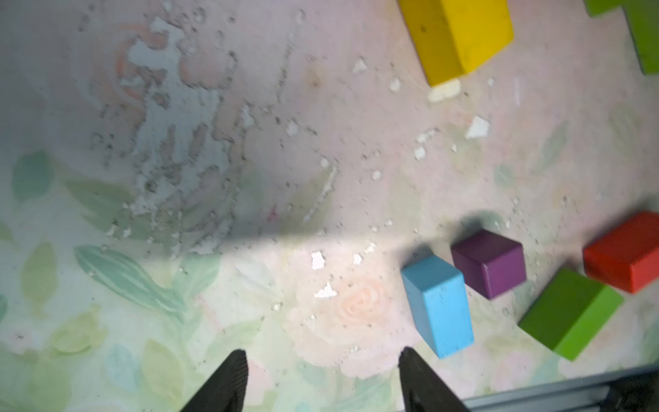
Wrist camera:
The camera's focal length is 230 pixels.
Is the separation between the point at (307, 192) and the camera under 3.3in?
(a) No
(b) Yes
Answer: a
what is distance between the purple cube located at (488, 261) and the light-blue brick located at (438, 306)
(a) 1.6in
(b) 1.0in
Answer: a
Please tell me the depth of the light-blue brick located at (438, 306) as seen from the camera.
(a) 2.1in
(b) 1.3in
(c) 5.7in
(d) 3.4in
Answer: c
Are the camera and the purple cube located at (488, 261) separated by more than 3in?
(a) Yes
(b) No
Answer: a
Estimate depth: the point at (390, 347).
(a) 14.1in
(b) 7.3in
(c) 27.6in
(d) 53.7in
Answer: b
